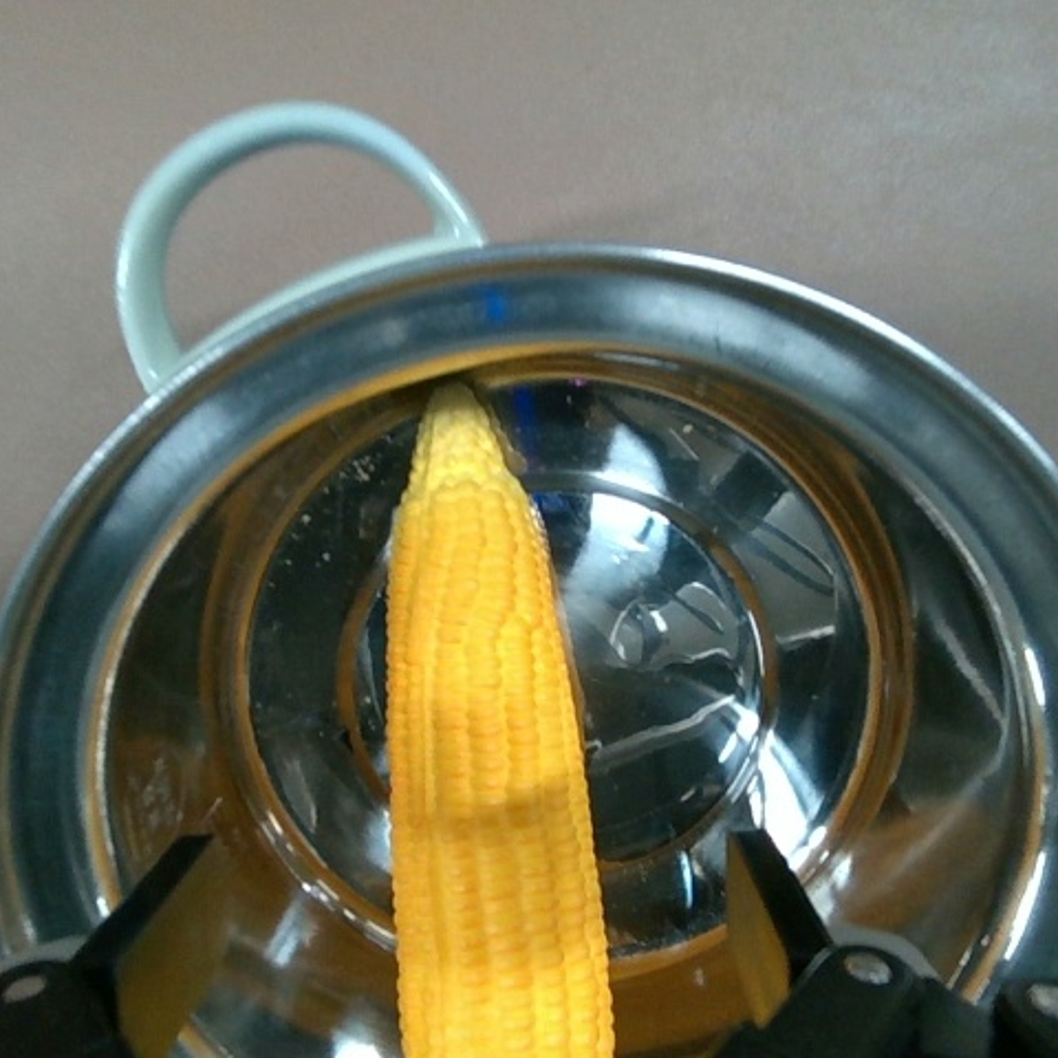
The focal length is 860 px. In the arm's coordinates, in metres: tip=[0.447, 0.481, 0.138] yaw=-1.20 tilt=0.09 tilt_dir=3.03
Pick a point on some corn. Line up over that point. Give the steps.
Corn: at (488, 748)
Going straight down, the gripper lands at: (481, 838)
Offset right in the image ≈ 0.001 m
Offset up in the image ≈ 0.018 m
Image right, in the arm's axes = (cos(yaw), sin(yaw)) = (cos(-1.20), sin(-1.20)) = (0.362, -0.932)
Image up, in the arm's axes = (-sin(yaw), cos(yaw)) = (0.932, 0.362)
Move = offset right × image right + offset up × image up = 0.001 × (0.362, -0.932) + 0.018 × (0.932, 0.362) = (0.017, 0.006) m
Goal = tip + move = (0.447, 0.481) + (0.017, 0.006) = (0.464, 0.487) m
Length of the move = √(0.017² + 0.006²) = 0.018 m
Already lined up (within 0.02 m)? 0.018 < 0.02, so yes
